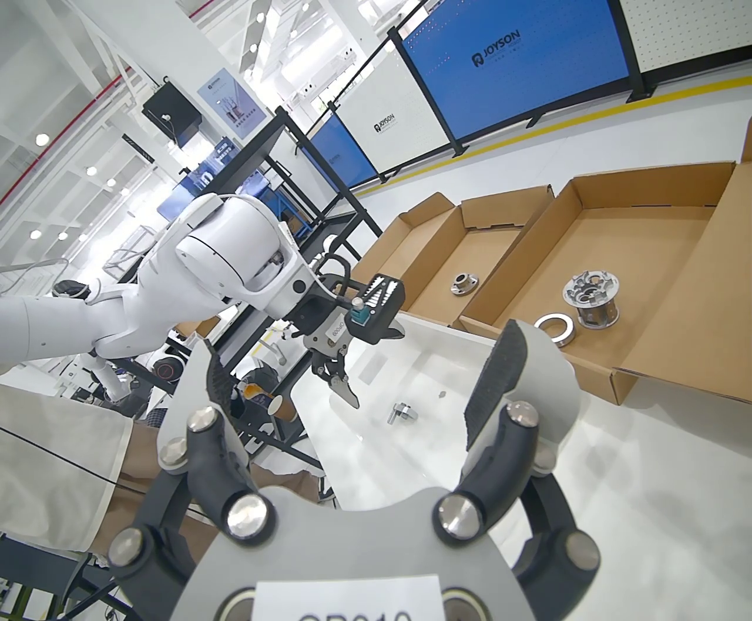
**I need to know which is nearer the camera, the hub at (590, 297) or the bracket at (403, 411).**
the hub

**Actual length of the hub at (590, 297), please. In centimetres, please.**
7.4 centimetres

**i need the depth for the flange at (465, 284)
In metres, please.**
0.551 metres

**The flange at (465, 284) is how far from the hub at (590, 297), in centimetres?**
23.7 centimetres

